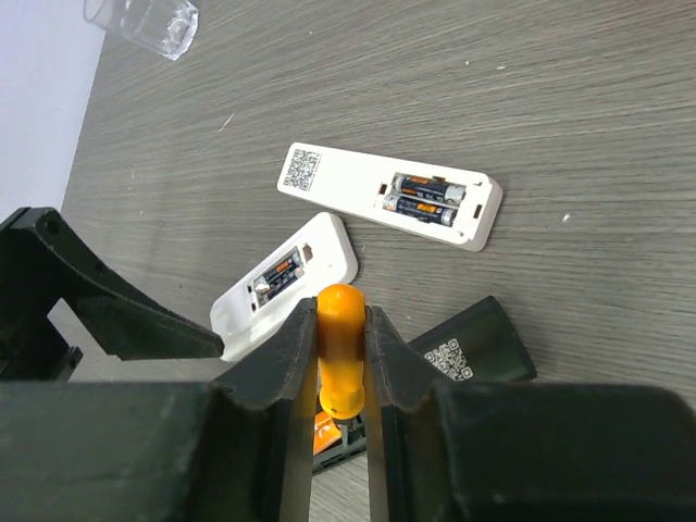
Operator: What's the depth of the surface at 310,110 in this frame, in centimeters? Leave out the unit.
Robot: 31.6
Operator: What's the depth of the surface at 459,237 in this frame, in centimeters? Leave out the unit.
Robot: 19.8
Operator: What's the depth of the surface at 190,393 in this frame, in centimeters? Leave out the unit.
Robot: 3.6
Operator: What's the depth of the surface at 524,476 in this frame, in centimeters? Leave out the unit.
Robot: 2.9
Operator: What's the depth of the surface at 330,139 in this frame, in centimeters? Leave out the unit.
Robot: 29.6
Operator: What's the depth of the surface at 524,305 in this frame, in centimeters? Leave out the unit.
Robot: 19.3
